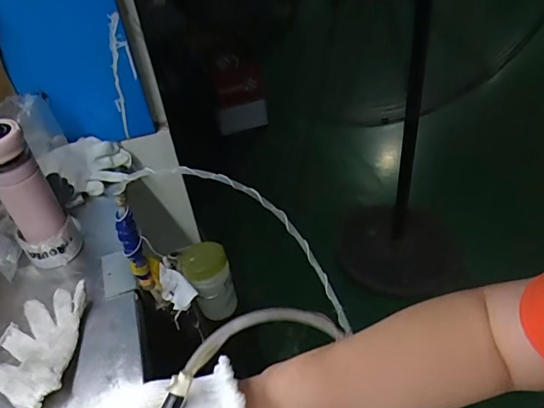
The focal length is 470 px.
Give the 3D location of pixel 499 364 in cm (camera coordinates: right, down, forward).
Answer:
(16.5, 11.7, 33.6)

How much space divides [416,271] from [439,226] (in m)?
0.19

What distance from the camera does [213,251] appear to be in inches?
30.29

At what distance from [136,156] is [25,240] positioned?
32.5 cm

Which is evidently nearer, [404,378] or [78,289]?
[404,378]

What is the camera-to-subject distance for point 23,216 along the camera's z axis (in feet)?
2.24

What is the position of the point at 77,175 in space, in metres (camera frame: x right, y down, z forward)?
(-0.354, -0.052, 0.860)

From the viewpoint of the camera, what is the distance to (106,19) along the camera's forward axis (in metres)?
0.80

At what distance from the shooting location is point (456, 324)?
1.132 feet

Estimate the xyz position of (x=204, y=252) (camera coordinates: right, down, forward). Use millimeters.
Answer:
(-110, 80, 768)

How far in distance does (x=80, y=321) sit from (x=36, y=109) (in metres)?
0.37

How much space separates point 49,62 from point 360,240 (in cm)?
113.1

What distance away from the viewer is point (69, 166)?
0.84m

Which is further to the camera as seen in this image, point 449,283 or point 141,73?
point 449,283

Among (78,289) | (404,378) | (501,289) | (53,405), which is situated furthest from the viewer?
(78,289)

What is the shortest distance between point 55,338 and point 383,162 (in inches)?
90.42

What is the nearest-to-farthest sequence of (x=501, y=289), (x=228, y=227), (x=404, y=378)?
(x=404, y=378), (x=501, y=289), (x=228, y=227)

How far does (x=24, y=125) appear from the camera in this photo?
75.6 cm

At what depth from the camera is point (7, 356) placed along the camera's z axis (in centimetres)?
62.7

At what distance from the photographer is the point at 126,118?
930mm

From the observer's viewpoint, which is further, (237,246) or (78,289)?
(237,246)

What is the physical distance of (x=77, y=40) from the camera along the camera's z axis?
827 mm

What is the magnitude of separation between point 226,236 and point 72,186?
1.600 feet
